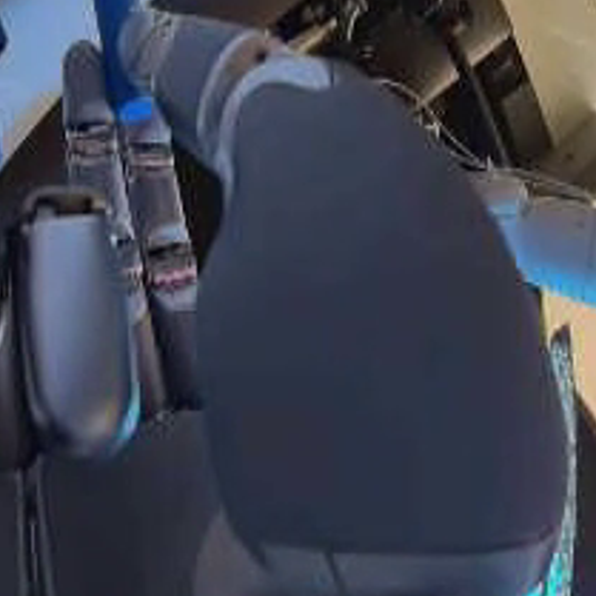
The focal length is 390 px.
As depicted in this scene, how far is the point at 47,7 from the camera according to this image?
0.110 metres

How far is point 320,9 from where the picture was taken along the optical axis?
4.324 ft

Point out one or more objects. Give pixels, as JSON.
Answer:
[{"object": "peg", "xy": [115, 24]}]

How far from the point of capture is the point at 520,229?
437mm

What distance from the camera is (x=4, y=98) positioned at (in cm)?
14.2

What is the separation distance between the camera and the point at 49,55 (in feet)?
0.479
